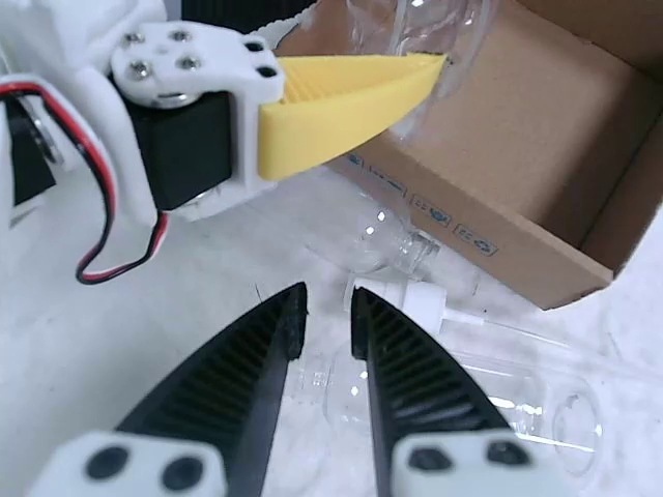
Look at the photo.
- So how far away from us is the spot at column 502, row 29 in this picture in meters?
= 0.261
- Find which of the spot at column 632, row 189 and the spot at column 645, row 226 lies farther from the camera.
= spot at column 632, row 189
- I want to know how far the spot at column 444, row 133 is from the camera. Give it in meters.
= 0.241
